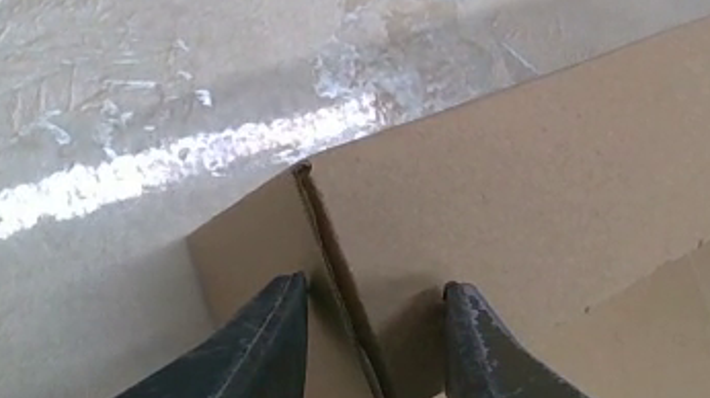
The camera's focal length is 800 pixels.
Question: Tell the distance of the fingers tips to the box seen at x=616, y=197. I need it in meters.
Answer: 0.060

